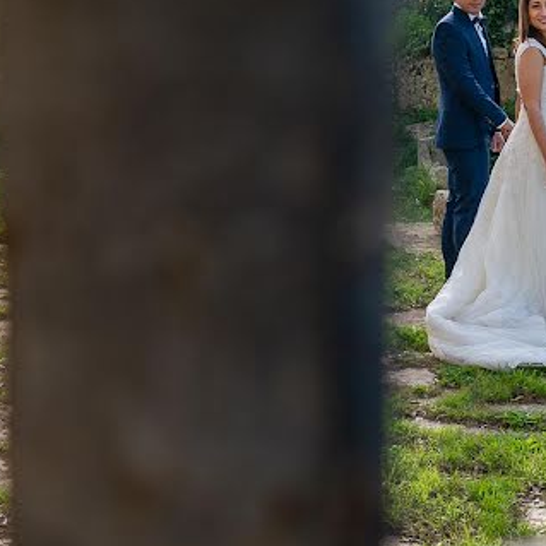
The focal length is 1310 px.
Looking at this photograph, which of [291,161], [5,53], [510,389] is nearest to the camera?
[291,161]

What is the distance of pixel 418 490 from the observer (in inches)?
164

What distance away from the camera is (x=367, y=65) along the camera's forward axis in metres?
0.80

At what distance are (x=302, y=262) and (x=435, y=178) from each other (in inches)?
354

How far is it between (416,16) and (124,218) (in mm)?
11240

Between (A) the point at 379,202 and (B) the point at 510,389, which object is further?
(B) the point at 510,389

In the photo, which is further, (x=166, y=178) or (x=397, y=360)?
(x=397, y=360)

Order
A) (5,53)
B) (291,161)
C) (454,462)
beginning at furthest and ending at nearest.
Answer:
(454,462), (5,53), (291,161)

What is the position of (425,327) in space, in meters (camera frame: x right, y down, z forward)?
(0.73, 0.26, 6.22)

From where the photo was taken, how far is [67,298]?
97cm

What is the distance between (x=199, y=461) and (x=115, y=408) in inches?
3.7

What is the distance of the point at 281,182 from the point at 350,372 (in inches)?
5.0

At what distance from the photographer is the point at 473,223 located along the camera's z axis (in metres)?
6.42

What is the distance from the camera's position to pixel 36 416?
40.3 inches

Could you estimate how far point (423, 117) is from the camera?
11.5 metres

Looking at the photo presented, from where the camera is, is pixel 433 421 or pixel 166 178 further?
pixel 433 421

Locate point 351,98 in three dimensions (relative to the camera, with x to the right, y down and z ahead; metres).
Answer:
(0.05, -0.11, 0.80)

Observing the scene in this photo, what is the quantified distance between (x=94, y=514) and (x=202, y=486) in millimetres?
143

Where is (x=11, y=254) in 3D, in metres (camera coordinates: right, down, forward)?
(-0.20, -0.02, 1.03)

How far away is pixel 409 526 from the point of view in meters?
3.96

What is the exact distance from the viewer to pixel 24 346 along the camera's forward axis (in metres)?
1.03

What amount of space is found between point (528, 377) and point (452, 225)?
142 centimetres

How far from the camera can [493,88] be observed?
642 centimetres
